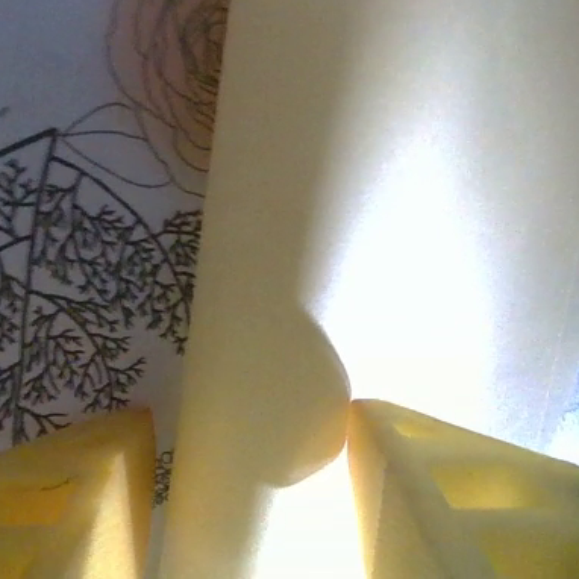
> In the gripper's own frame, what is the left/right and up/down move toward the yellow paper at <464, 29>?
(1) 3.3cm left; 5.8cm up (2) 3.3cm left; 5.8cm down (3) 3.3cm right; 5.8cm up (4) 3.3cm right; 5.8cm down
3
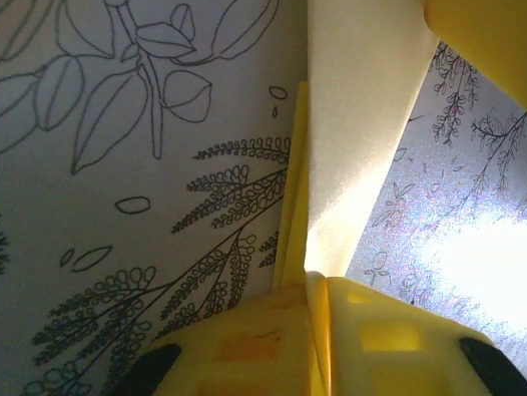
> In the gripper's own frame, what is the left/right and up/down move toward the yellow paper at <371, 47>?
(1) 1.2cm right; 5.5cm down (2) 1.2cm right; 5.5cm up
2
